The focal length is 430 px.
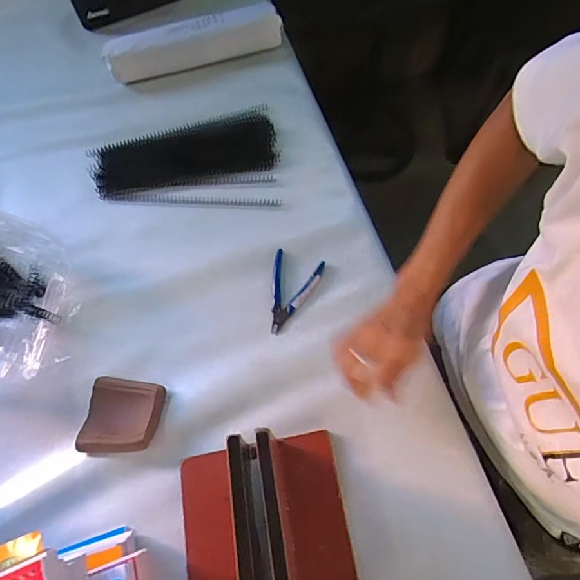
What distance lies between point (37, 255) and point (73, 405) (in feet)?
0.699

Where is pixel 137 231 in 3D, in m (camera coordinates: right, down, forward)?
(-0.234, -0.091, 0.658)

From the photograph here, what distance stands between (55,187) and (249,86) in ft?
1.236

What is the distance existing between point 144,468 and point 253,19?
0.735 metres

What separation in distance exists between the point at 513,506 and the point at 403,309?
0.338m

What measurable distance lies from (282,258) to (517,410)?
14.51 inches

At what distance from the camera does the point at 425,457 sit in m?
0.508

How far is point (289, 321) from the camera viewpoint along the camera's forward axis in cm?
58.2

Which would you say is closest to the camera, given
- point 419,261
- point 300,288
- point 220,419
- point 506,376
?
point 506,376

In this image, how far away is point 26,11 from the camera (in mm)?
856

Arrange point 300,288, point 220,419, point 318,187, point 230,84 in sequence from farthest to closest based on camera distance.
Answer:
point 230,84, point 318,187, point 300,288, point 220,419

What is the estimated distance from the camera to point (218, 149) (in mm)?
691

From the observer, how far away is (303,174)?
2.254 feet

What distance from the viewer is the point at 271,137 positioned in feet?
2.300

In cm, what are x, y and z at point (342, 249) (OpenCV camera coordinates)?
(7.6, -5.9, 62.3)

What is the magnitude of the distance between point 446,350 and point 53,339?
550mm

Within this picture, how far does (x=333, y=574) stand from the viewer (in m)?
0.455

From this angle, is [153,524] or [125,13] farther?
[125,13]

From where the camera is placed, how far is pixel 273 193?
0.665 m

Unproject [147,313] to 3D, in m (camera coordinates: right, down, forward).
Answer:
(-0.200, 0.033, 0.604)

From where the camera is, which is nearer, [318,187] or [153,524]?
[153,524]

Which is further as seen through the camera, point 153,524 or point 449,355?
point 449,355

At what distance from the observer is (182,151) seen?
2.251 ft
